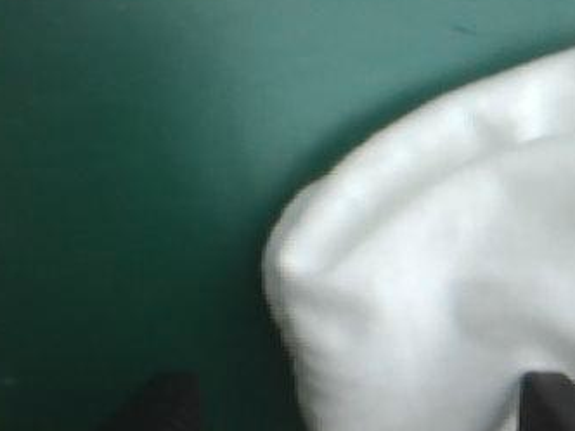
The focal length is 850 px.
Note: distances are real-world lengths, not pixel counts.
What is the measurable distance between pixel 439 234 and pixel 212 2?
49 mm

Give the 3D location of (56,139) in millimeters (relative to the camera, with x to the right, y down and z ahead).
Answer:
(-34, -11, 131)

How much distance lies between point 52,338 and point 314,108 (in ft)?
0.177

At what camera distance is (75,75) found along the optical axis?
130mm

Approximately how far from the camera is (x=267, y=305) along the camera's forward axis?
0.140m

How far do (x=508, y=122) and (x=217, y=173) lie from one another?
0.151 feet

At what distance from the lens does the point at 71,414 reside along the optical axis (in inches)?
5.47

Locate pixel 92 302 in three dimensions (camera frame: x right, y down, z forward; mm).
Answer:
(-30, 13, 135)

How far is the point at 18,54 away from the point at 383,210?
0.189 ft

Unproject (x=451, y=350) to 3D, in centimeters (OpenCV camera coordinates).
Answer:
(2.5, 2.1, 13.1)

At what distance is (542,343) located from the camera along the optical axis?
0.430 feet

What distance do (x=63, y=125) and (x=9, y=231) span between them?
0.058 feet

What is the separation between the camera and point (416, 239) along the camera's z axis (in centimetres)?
12.5

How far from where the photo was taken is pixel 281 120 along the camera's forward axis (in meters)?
0.136

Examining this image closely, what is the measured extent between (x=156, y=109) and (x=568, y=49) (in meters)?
0.068

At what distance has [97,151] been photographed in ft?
0.432

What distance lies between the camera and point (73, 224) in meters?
0.133

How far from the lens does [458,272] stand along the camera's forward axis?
127mm
